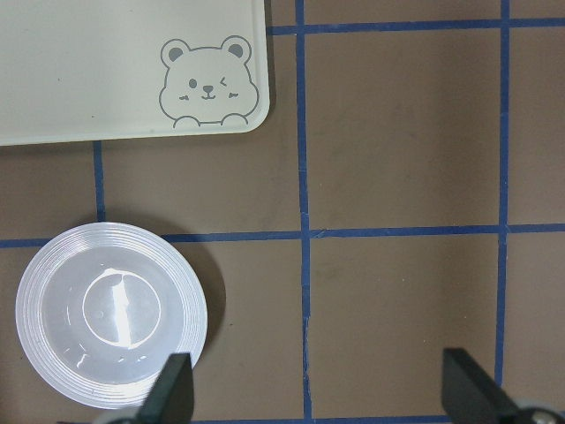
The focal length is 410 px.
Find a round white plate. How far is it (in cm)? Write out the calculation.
Pixel: (36, 336)
Edges: (33, 367), (184, 258)
Size in the image = √((184 − 33)² + (367 − 258)²) = 186 px
Real size ≈ 22.4 cm
Distance from the camera = focal length × real size ÷ size in the image = 410 × 22.4 ÷ 186 = 49.4 cm
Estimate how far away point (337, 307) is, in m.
0.506
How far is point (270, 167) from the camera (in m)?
0.490
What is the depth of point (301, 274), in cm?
50.2
